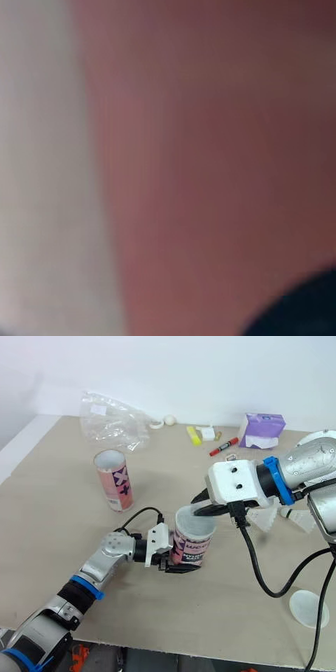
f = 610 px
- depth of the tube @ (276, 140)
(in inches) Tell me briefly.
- I'd estimate 1.8 inches.
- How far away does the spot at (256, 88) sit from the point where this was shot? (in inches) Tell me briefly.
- Roughly 1.7 inches from the viewpoint.
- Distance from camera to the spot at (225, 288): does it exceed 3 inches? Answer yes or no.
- no
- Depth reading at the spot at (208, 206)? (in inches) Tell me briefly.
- Maybe 1.8 inches.
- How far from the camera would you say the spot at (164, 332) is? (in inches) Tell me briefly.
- Its depth is about 2.1 inches.
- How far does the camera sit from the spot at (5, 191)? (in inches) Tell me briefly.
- Approximately 2.0 inches.
